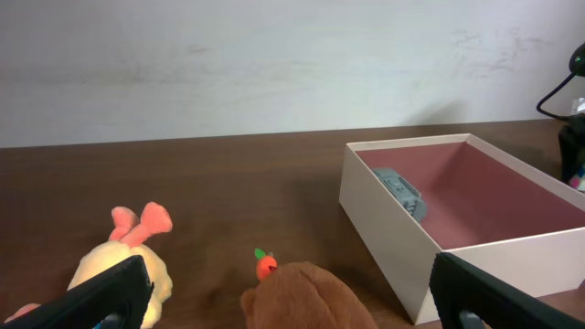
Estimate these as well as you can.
Input: How much do I need to move up or down, in my own frame, to center the gripper on the brown plush? Report lengths in cm.
Output: down: 8.7 cm
Input: In which direction and by how much should the end effector translate sideways to align with the brown plush? Report lengths in cm.
Output: right: 0.6 cm
Input: Along the approach axis only, how far from the fingertips to the brown plush? Report lengths in cm.
Output: approximately 6.1 cm
